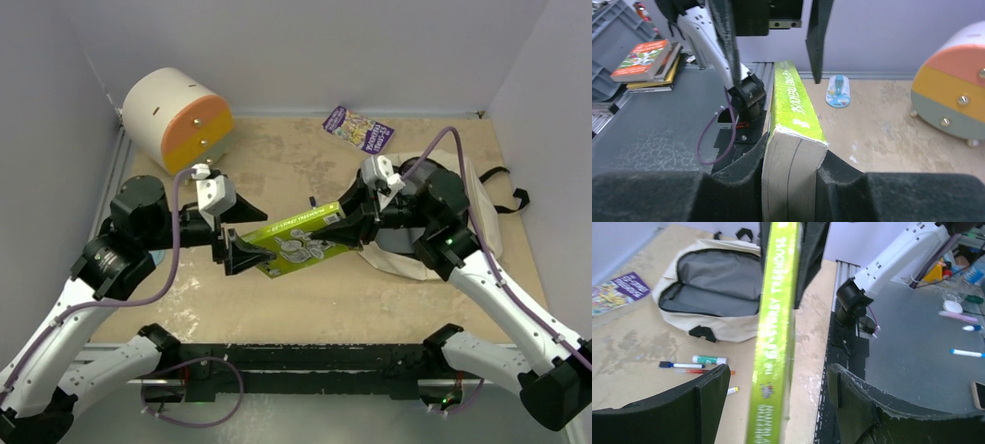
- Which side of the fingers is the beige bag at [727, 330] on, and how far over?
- left 16.1 cm
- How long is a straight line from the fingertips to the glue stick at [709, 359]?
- ~39.6 cm
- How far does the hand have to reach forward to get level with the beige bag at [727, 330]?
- ~27.9 cm
